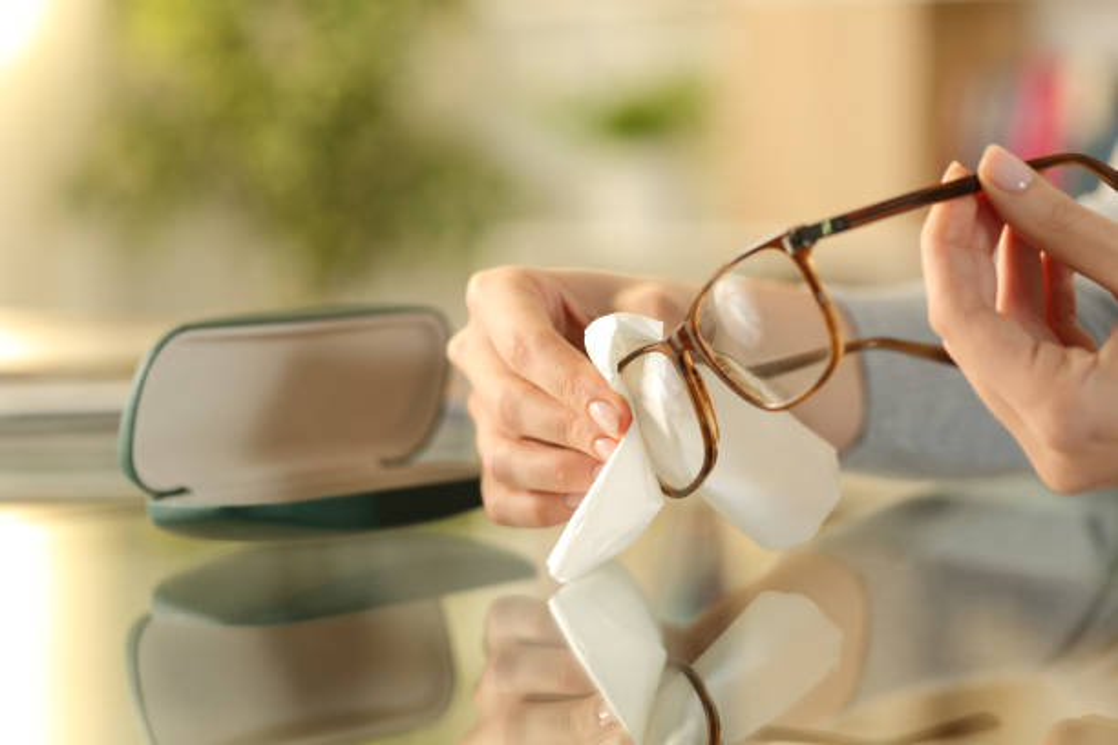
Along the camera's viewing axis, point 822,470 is 0.754 metres out.
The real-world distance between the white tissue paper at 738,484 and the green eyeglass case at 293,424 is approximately 0.258 metres.
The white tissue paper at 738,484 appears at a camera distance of 0.733 metres.
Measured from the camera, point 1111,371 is 0.679 metres away.
